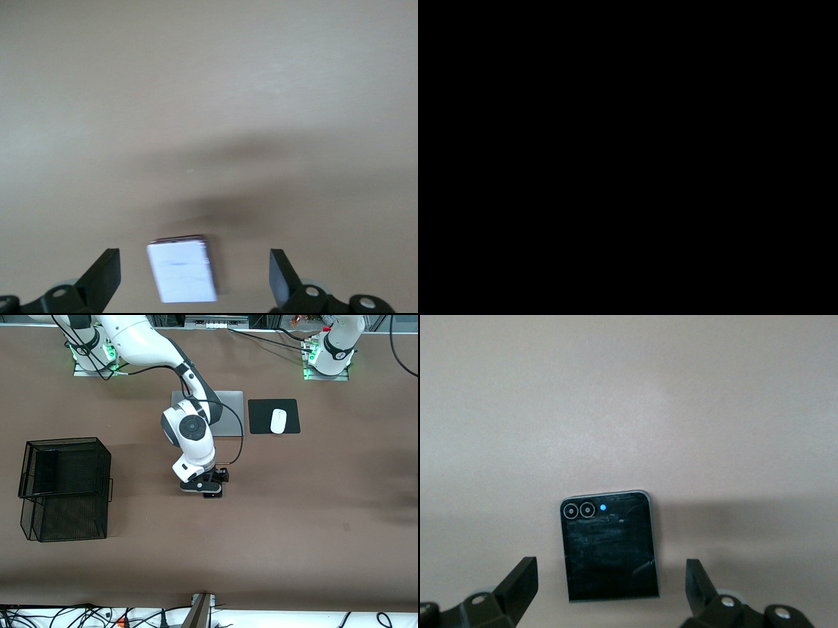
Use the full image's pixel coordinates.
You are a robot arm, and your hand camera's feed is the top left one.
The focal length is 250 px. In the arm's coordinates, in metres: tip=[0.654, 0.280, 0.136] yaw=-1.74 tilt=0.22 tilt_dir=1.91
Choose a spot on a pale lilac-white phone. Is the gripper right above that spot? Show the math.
Pale lilac-white phone: at (182, 270)
Where the gripper would land: (225, 188)
Error right in the image: about -0.052 m
Error up in the image: about -0.103 m
Image right, in the arm's axes = (cos(yaw), sin(yaw)) = (cos(-1.74), sin(-1.74)) = (-0.168, -0.986)
Image up, in the arm's axes = (-sin(yaw), cos(yaw)) = (0.986, -0.168)
Move = error right * image right + error up * image up = -0.052 * (-0.168, -0.986) + (-0.103) * (0.986, -0.168) = (-0.093, 0.069) m
Target = tip + move = (0.654, 0.280) + (-0.093, 0.069) = (0.561, 0.349) m
Distance to move = sqrt((-0.093)^2 + 0.069^2) = 0.116 m
Lined up (within 0.02 m)? 0.116 >= 0.02, so no
